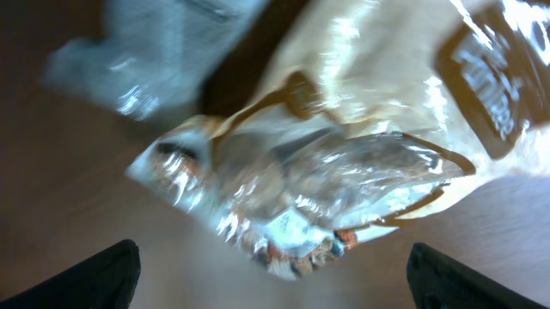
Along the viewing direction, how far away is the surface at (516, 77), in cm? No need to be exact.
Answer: around 14 cm
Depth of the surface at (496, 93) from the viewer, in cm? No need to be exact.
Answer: around 15 cm
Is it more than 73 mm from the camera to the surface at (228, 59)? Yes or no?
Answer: yes
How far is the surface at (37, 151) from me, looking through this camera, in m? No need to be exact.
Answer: around 0.23 m
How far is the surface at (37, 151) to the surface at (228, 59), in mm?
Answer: around 192 mm
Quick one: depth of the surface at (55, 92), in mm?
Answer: around 193 mm
